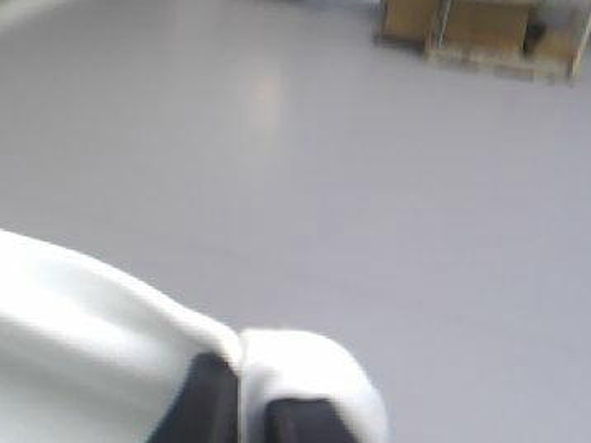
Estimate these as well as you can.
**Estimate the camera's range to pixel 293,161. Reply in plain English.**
Depth: 10.4 ft.

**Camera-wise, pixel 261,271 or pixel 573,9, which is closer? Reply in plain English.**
Looks like pixel 261,271.

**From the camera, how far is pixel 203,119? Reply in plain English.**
Depth: 11.2 ft.

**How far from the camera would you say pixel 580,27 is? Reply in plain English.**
Pixel 580,27 sits about 15.3 ft away.

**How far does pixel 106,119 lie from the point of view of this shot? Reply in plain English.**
Maybe 10.7 ft.

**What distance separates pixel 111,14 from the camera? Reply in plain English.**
That's 14.9 ft.

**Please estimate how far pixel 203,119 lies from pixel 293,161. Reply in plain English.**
It's about 1.6 ft.

